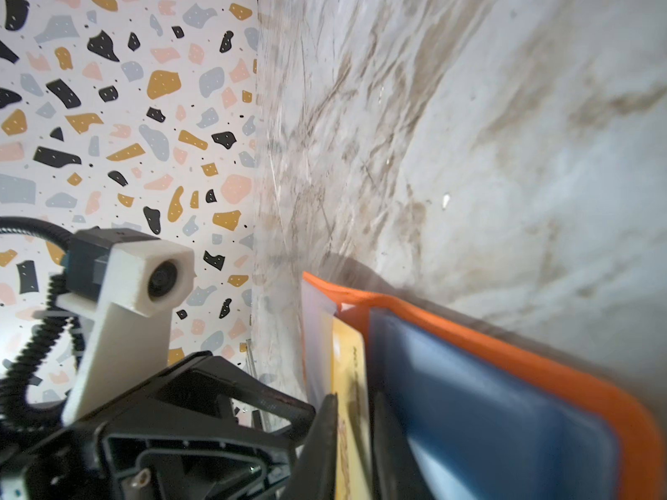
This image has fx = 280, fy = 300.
In a re-render with exponential distance fog, which would show stronger contrast, the gold credit card at (347, 368) or the blue page at (481, 411)?
The blue page.

Which side of the blue page at (481, 411) is the gold credit card at (347, 368) on, left or right?
Left.

If the blue page at (481, 411) were spun around to face directly toward the gold credit card at (347, 368), which side of the picture would it be facing, right or left?
Left.

Consider two claims. First: the gold credit card at (347, 368) is farther from the lens than the blue page at (481, 411). Second: the blue page at (481, 411) is farther from the lens than the gold credit card at (347, 368). Which one is correct, the first claim or the second claim?
The first claim.

